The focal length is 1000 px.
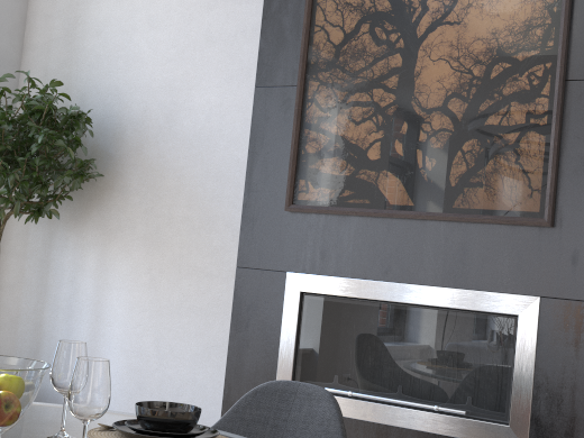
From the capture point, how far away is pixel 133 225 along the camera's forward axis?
186 inches

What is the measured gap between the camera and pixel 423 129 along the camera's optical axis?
11.8 ft

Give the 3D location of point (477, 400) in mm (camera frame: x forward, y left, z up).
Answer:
(3417, -637, -622)

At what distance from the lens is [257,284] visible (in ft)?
12.9

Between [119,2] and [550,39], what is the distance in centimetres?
237

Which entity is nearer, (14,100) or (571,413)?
(571,413)

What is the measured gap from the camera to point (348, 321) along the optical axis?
3.71 m

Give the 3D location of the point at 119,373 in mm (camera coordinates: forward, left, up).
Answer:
(4688, 810, -725)

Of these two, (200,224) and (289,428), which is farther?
(200,224)

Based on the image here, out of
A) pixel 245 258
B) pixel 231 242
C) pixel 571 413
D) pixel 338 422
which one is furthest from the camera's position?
pixel 231 242

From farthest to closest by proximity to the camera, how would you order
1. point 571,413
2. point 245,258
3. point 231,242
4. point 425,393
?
point 231,242 > point 245,258 > point 425,393 > point 571,413

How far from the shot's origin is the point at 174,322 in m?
4.55

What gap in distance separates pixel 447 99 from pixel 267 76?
808 millimetres

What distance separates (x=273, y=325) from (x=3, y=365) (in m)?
1.80

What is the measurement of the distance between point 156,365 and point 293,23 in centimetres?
169

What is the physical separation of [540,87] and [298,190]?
3.32 ft

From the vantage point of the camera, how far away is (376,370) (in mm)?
3634

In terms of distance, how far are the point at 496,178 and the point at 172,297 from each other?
1763 mm

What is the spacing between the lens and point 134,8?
488 centimetres

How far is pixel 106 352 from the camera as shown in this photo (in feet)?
15.6

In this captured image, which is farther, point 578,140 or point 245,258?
point 245,258

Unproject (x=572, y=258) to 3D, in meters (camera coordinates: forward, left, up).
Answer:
(3.28, -0.92, -0.13)

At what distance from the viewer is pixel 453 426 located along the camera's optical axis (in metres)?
3.44
